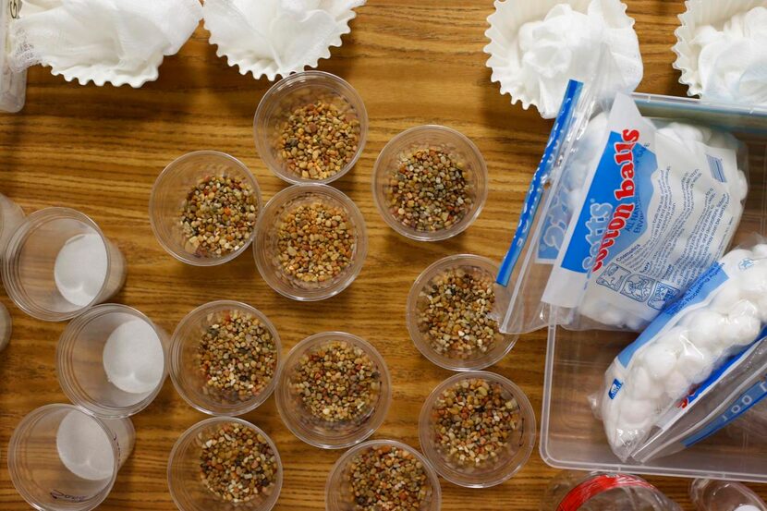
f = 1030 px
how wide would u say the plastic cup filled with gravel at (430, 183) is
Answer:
7.9 cm
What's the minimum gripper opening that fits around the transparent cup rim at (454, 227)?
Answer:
7.9 cm
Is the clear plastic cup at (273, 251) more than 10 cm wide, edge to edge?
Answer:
no
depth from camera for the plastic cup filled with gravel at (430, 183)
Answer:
70.5 cm
